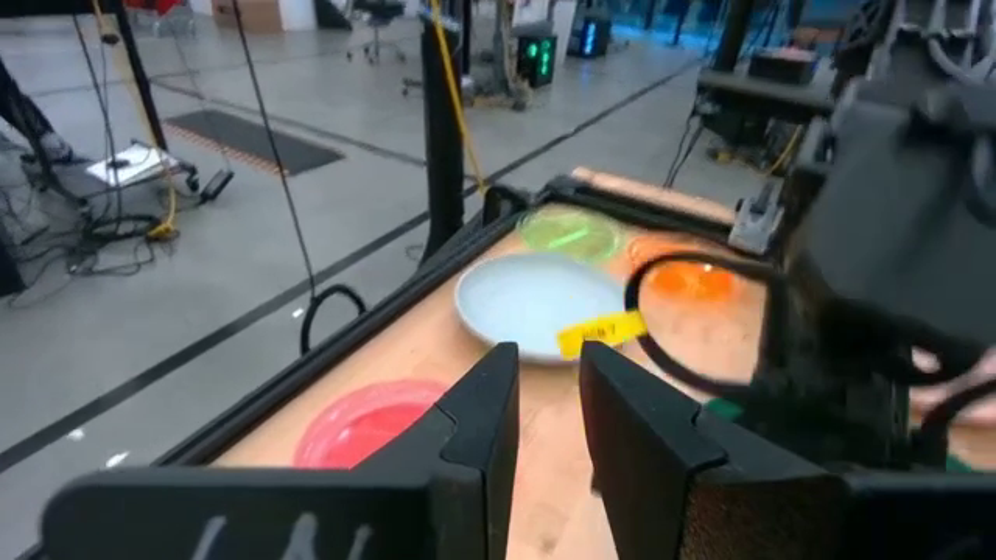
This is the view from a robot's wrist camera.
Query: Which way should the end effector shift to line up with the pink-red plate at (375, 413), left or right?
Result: left
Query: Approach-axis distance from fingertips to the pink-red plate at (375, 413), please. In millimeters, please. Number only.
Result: 274
